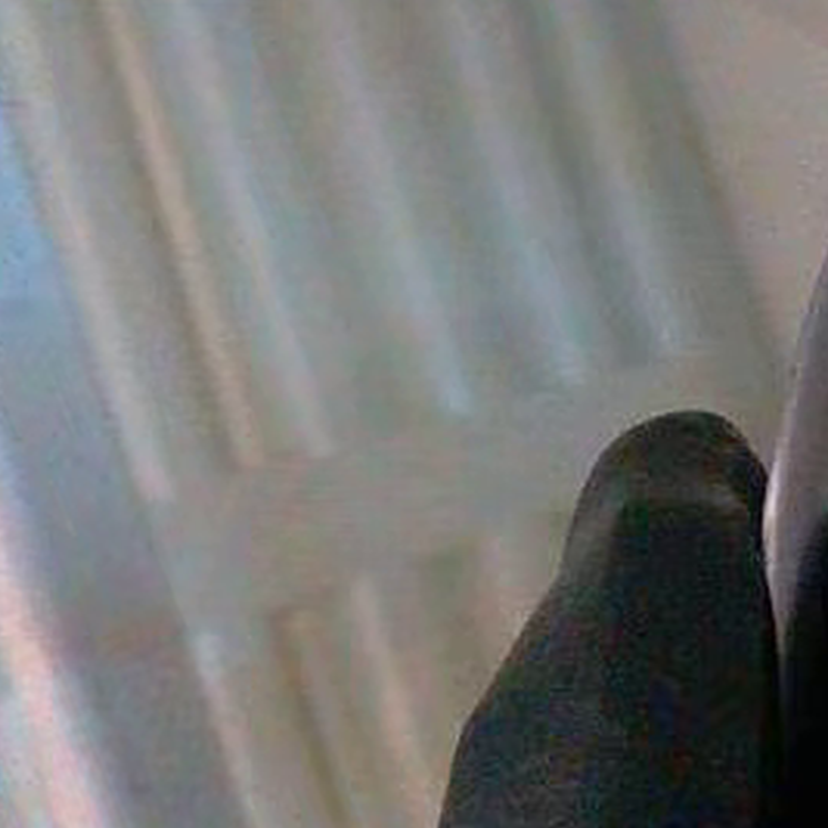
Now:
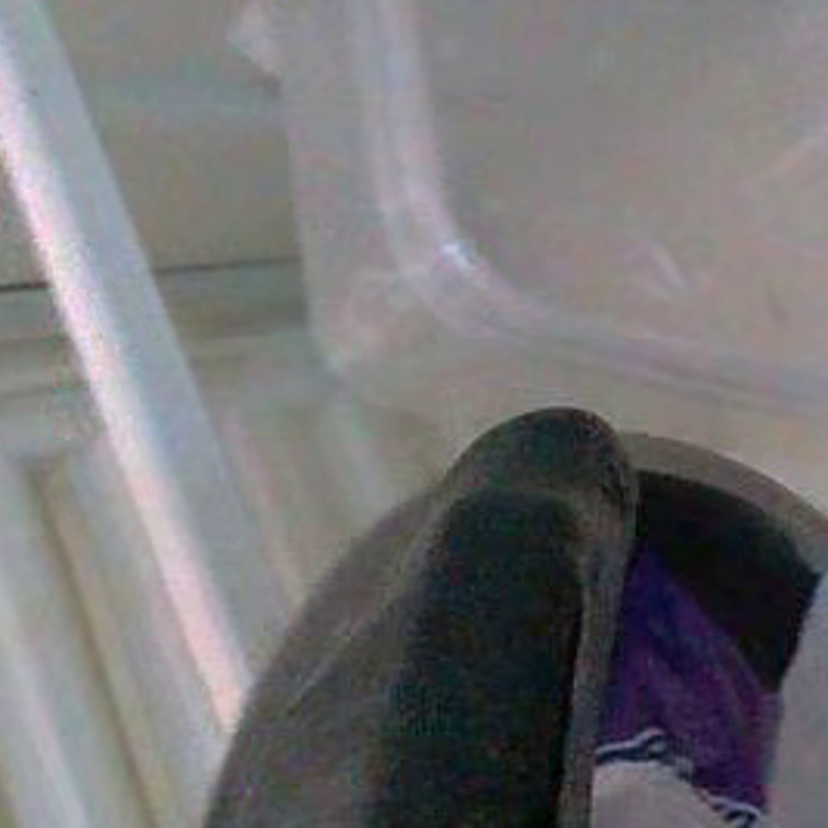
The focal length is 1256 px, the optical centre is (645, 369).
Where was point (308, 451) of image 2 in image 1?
out of view
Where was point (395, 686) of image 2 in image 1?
on the gripper
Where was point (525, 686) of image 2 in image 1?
on the gripper
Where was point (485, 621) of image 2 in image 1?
on the gripper
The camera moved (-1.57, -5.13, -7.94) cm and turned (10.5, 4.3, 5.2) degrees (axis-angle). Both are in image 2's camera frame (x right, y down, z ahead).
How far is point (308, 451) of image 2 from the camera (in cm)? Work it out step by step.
In image 1: out of view, so can't triangulate
Depth by eye: about 34.5 cm
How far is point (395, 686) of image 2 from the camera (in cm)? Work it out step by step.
In image 1: it moves with the camera, so can't triangulate
Depth by eye: about 6.1 cm
